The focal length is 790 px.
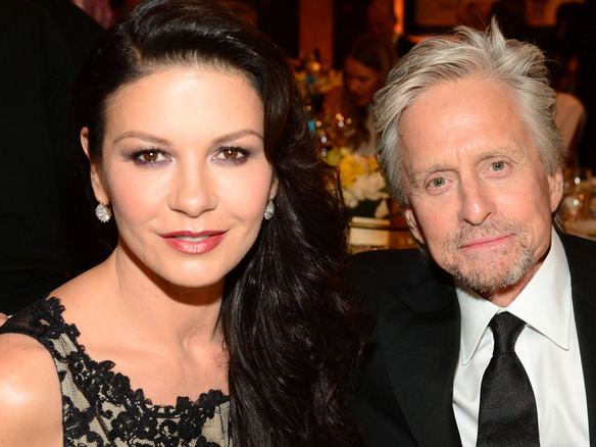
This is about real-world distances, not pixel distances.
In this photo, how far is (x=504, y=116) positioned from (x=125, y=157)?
96 cm

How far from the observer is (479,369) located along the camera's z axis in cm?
206

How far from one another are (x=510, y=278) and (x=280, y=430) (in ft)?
2.27

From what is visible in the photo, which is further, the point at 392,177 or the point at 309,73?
the point at 309,73

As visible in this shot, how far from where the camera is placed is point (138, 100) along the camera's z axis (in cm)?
165

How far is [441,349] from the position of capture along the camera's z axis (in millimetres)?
2077

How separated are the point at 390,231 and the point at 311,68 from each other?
2.19 meters

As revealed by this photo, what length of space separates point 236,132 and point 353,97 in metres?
3.64

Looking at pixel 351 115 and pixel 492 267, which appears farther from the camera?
pixel 351 115

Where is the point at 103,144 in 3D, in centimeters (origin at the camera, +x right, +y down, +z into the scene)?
(-42, -17, 172)

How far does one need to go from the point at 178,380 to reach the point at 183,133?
64 centimetres

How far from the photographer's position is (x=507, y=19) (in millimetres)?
5405

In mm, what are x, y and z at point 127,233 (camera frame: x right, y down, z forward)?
(-361, 20, 1694)

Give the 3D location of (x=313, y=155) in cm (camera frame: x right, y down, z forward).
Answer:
(4, -17, 200)

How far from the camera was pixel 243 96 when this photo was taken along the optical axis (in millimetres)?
1712

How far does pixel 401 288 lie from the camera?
87.9 inches

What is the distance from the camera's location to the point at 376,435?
207cm

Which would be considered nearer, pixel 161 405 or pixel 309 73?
pixel 161 405

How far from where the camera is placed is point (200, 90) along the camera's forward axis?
5.43 feet

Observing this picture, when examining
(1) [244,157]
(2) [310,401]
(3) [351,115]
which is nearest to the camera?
(1) [244,157]

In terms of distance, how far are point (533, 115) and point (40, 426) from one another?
139 cm

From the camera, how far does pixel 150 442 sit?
1797 mm

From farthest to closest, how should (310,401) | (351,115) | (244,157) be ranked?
(351,115)
(310,401)
(244,157)
